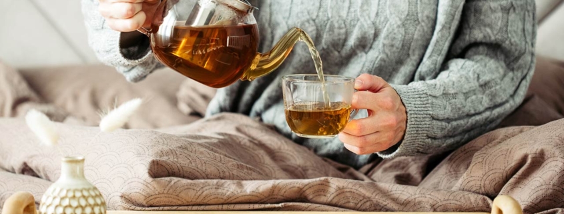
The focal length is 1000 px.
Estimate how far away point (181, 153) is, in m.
1.337
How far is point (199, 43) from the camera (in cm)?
116.1
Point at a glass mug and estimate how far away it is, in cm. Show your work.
Pixel: (315, 105)
Endpoints: (284, 101), (356, 109)
Size in pixels = sqrt((356 - 284)**2 + (109 - 101)**2) = 72 px
True size ~ 8.7 cm
Depth = focal length * true size / size in pixels = 1000 * 8.7 / 72 = 120.8 cm
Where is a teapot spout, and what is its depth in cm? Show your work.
Pixel: (273, 55)
Endpoints: (241, 79), (302, 30)
Size in pixels = sqrt((302 - 241)**2 + (79 - 30)**2) = 78 px
True size ~ 9.8 cm
Depth = focal length * true size / size in pixels = 1000 * 9.8 / 78 = 125.6 cm
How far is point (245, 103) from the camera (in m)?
1.731
